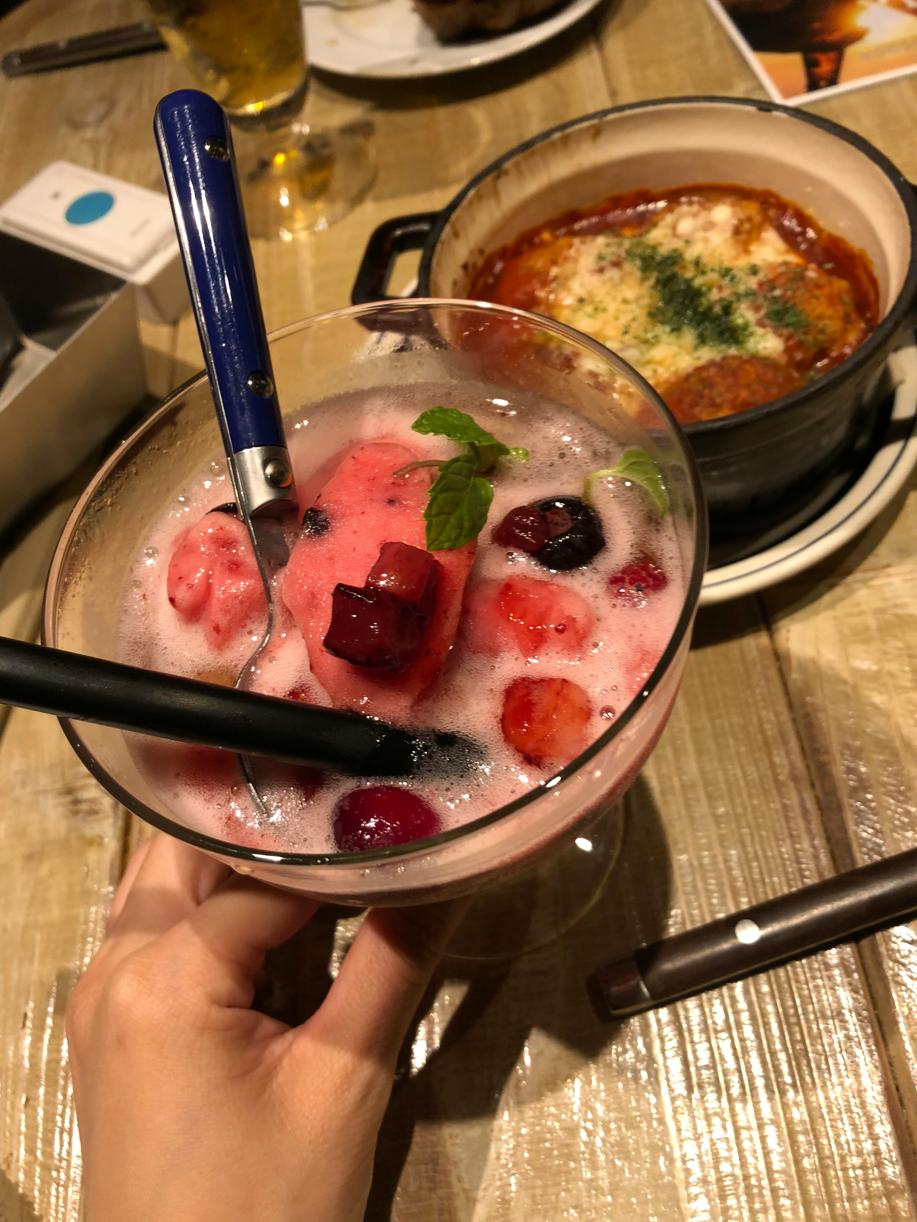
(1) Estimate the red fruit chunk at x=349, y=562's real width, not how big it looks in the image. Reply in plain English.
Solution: A gripper closing on the red fruit chunk at x=349, y=562 needs an opening of about 1.4 inches.
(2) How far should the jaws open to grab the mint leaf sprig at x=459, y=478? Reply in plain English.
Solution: Edge to edge, the mint leaf sprig at x=459, y=478 spans 1.0 inches.
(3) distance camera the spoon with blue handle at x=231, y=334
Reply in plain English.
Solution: The distance from the camera to the spoon with blue handle at x=231, y=334 comes out to 8.8 inches.
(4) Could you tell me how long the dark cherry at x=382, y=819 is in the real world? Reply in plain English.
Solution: End to end, the dark cherry at x=382, y=819 spans about 0.7 inches.
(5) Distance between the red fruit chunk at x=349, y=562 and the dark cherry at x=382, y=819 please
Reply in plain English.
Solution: The straight-line distance between the red fruit chunk at x=349, y=562 and the dark cherry at x=382, y=819 is 2.0 inches.
